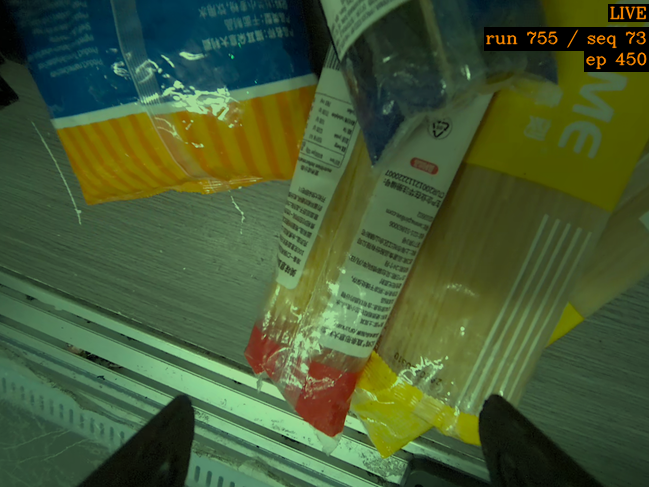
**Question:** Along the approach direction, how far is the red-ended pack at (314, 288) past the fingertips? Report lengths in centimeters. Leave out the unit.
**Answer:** 6.7

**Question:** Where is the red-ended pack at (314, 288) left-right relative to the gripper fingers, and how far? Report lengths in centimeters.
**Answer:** left: 1.1

